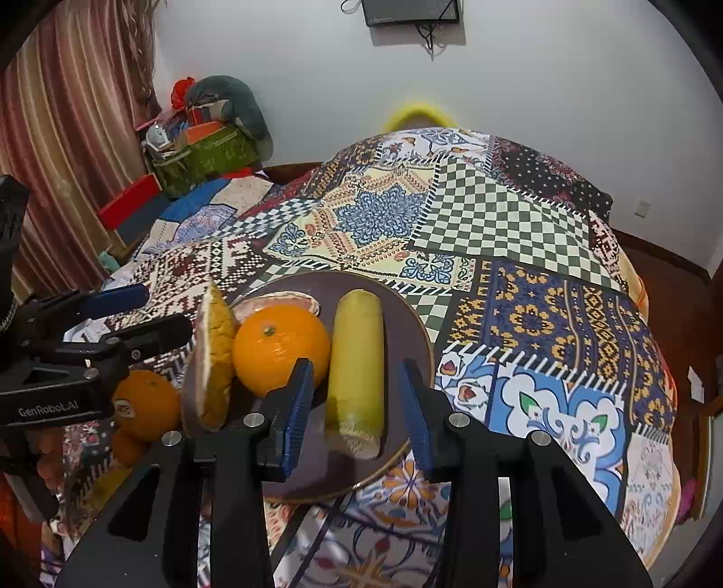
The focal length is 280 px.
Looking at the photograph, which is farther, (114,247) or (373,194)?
(114,247)

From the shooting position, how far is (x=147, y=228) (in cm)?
84.6

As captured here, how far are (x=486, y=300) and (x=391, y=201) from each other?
0.706 feet

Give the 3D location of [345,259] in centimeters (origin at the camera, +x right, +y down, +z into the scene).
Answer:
(-0.8, -4.5, 30.6)

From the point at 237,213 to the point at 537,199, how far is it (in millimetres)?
813

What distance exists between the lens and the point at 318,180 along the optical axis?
1.623ft

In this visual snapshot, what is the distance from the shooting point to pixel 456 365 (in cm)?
17.8

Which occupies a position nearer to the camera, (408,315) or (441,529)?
(441,529)

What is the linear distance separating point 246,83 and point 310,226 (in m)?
1.494

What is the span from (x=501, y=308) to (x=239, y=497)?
22.8cm

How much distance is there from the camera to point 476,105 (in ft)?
3.006

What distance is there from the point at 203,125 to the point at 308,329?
155.1 centimetres

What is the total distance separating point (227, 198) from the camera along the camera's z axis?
0.846 metres

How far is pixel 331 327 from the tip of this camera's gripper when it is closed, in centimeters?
9.1

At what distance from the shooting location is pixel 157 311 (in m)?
0.265

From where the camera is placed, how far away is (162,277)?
0.318m

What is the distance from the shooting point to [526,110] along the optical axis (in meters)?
0.822

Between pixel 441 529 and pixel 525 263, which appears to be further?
pixel 525 263

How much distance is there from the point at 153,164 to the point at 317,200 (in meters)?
1.606

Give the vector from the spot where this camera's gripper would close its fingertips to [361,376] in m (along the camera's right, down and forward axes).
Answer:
(0.004, 0.006, 0.024)

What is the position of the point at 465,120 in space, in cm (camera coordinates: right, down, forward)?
(50.5, -80.5, 99.6)

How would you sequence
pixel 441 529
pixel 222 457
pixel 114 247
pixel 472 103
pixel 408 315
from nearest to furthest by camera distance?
pixel 222 457, pixel 441 529, pixel 408 315, pixel 114 247, pixel 472 103

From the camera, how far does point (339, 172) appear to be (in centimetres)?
48.3

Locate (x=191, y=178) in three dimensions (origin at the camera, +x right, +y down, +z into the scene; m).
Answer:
(-0.888, -0.671, 1.255)

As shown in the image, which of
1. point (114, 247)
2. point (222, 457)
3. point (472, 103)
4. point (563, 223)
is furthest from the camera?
point (472, 103)

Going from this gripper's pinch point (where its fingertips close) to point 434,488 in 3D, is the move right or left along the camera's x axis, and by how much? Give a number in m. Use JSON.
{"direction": "right", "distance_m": 0.045}

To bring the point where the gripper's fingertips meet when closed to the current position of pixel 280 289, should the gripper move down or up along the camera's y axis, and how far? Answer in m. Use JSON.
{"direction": "up", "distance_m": 0.046}
